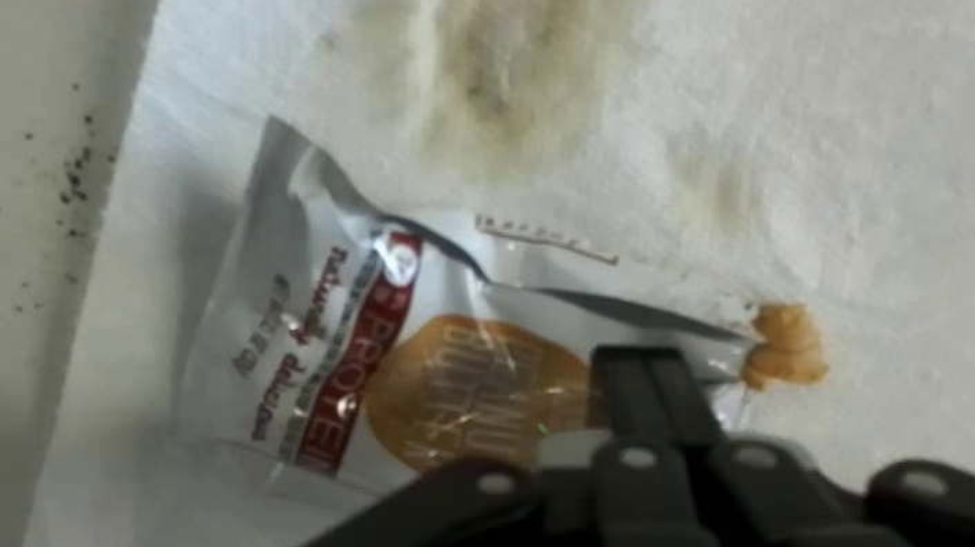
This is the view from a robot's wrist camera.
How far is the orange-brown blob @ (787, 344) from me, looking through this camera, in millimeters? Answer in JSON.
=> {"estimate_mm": 178}
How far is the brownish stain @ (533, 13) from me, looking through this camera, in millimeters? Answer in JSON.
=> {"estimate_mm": 167}
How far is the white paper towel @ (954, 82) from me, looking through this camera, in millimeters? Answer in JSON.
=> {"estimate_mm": 167}
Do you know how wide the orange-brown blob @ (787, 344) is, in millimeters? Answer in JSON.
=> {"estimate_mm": 13}
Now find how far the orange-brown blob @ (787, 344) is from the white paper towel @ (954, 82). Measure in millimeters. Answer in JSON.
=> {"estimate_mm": 51}
